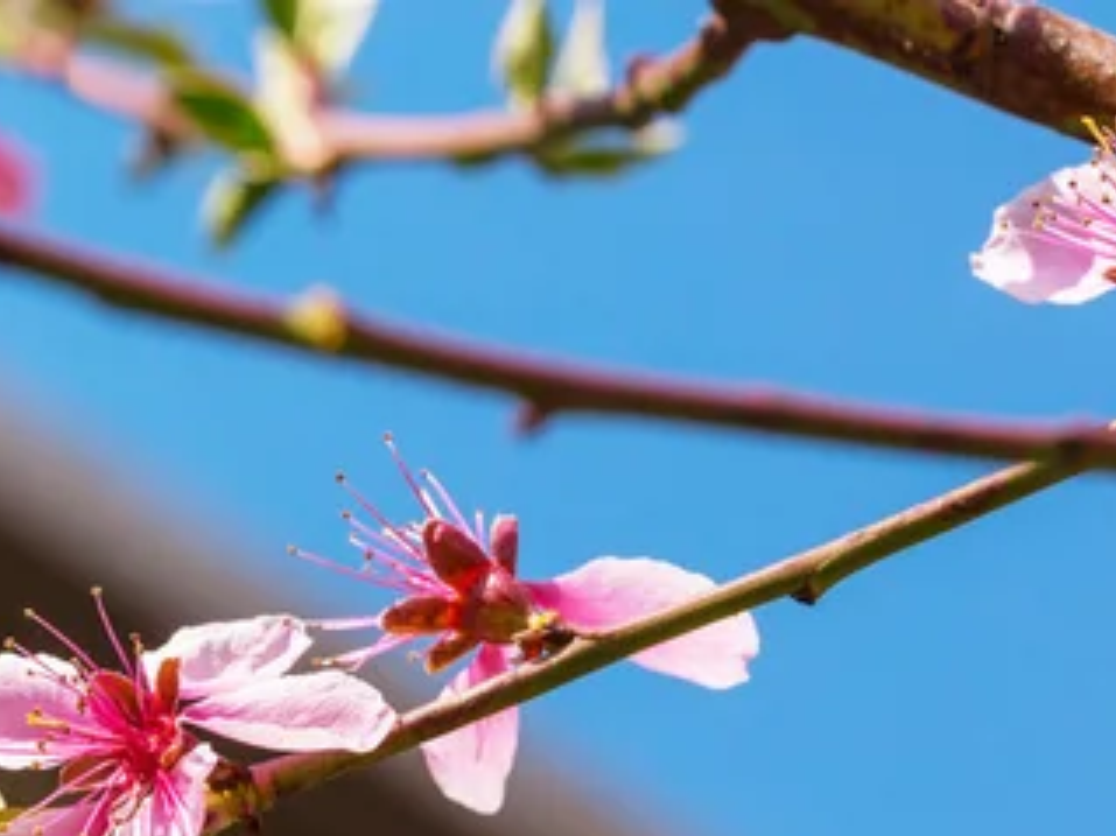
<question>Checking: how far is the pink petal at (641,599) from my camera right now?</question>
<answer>33.9 cm or so.</answer>
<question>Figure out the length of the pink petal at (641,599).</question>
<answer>2.0 cm.</answer>
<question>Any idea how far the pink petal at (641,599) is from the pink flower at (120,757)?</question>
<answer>roughly 5.5 cm</answer>
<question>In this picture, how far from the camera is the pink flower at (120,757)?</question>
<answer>Somewhere near 36.8 cm.</answer>
